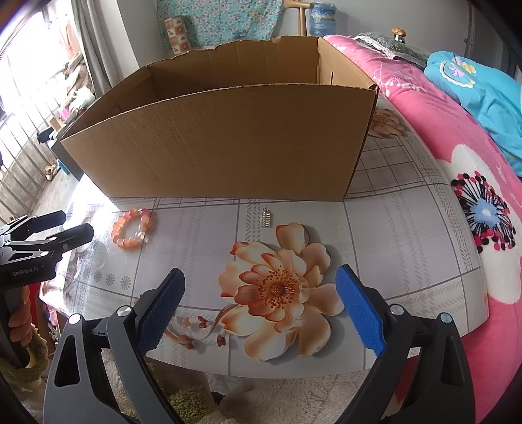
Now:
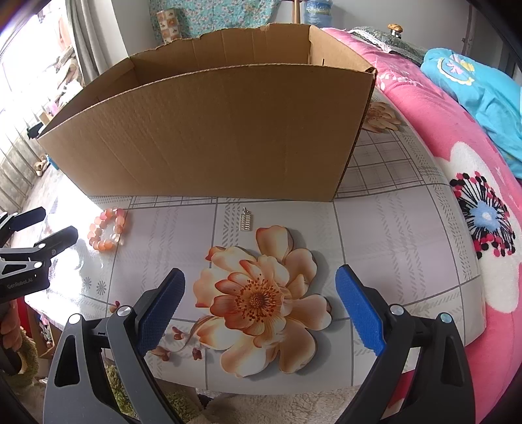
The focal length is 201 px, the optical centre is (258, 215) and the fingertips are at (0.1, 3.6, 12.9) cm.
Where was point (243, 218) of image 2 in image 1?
[264, 216]
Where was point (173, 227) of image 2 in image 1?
[198, 225]
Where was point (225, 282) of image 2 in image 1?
[248, 274]
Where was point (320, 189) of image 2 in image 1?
[332, 191]
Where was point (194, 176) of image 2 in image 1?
[220, 178]
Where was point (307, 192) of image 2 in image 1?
[321, 193]
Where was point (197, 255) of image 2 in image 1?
[221, 250]
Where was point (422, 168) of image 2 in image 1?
[424, 169]
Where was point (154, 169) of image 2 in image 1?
[182, 171]
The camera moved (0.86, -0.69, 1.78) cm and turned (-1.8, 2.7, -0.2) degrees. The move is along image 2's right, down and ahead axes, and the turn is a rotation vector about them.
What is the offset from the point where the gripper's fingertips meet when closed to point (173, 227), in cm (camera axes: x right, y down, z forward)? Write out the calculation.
In image 1: (198, 225)
Lens distortion: too large to triangulate
Depth by eye ≈ 16.2 cm
Right of the camera ≈ -7.3 cm
Down from the camera ≈ 1.0 cm
From the fingertips = (right, down, depth) - fingertips = (-7.3, 1.0, 16.2) - (0.1, 3.6, 12.9) = (-7.4, -2.6, 3.3) cm
Between the fingers? no
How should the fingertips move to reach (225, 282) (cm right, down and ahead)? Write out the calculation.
In image 1: (248, 274)
Lens distortion: too large to triangulate
Depth by eye ≈ 13.6 cm
Right of the camera ≈ -2.3 cm
Down from the camera ≈ 4.8 cm
From the fingertips = (right, down, depth) - fingertips = (-2.3, 4.8, 13.6) - (0.1, 3.6, 12.9) = (-2.4, 1.2, 0.7) cm
Between the fingers? maybe
